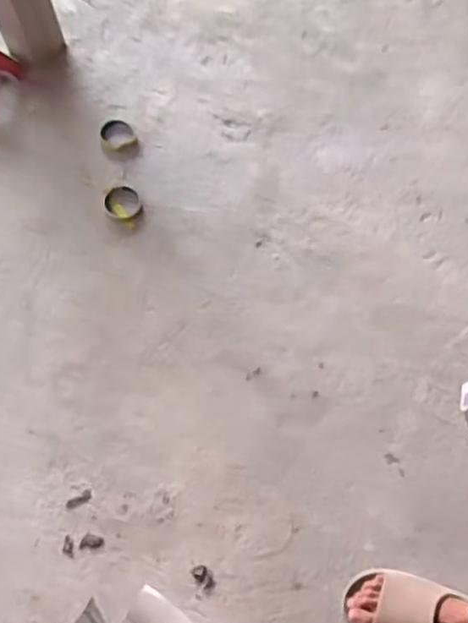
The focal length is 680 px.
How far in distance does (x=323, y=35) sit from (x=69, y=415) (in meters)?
1.187

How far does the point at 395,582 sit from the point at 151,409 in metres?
0.565

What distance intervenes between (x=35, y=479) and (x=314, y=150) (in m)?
0.979

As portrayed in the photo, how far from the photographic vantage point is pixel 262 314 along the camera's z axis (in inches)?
56.60

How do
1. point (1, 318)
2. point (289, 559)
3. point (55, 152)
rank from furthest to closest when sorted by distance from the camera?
point (55, 152) > point (1, 318) > point (289, 559)

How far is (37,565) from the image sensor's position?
1.245 m

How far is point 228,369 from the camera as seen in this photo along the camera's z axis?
1.389 m

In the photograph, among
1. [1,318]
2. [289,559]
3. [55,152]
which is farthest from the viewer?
[55,152]

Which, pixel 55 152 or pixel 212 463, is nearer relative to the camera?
pixel 212 463

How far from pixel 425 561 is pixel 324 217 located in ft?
2.477

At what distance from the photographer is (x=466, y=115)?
1768 millimetres

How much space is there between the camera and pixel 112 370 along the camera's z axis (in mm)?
1392

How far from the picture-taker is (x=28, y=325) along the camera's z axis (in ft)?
4.653

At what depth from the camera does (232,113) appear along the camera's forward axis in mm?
1657

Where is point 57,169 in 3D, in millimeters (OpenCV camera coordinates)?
(-405, -325, 1553)

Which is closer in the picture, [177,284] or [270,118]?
[177,284]

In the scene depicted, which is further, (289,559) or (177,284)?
(177,284)

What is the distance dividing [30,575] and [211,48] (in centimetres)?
129.9

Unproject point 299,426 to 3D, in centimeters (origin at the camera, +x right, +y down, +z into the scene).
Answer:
(13.1, 23.1, 135.5)

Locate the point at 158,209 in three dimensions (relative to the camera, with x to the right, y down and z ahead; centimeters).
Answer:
(-17.0, -22.9, 153.0)

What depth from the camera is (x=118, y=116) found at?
5.331 ft

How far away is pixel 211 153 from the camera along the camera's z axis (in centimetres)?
160.2

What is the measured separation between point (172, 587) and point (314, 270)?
28.02 inches
